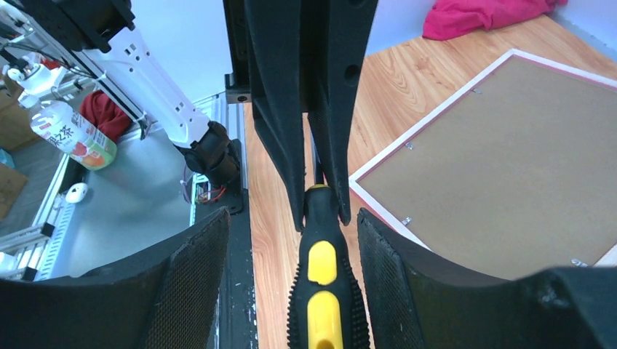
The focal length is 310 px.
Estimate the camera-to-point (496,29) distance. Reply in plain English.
The z-distance from the camera to point (496,29) is 68.2 centimetres.

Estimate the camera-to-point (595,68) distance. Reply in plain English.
The z-distance from the camera to point (595,68) is 54.9 centimetres.

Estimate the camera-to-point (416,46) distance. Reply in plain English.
The z-distance from the camera to point (416,46) is 73.1 centimetres.

